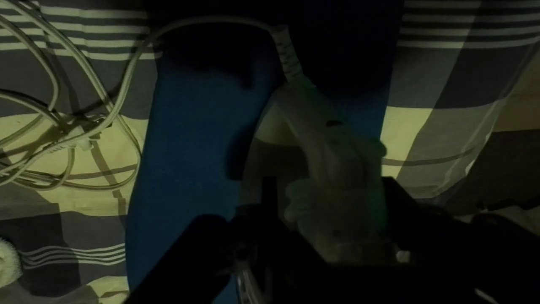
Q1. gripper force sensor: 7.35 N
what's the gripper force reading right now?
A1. 7.35 N

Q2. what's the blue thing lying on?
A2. it's lying on a checked and striped cloth.

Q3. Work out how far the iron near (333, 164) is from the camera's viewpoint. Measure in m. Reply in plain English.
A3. Relative to the camera, the iron near (333, 164) sits at a depth of 0.148 meters.

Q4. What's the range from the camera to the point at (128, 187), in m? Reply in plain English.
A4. The point at (128, 187) is at a depth of 0.348 meters.

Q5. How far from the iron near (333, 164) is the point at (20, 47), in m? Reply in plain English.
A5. A string stretched from the point at (20, 47) to the iron near (333, 164) would measure 0.247 meters.

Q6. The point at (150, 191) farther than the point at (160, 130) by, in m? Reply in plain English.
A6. Behind the point at (160, 130), at a greater camera distance, sits the point at (150, 191), by 0.060 meters.

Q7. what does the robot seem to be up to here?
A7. probably ironing the fabric

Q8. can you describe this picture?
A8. a dim view from above of a pale clothes iron with a cord, over blue fabric on a checked cloth, with dark gripper parts at the bottom.

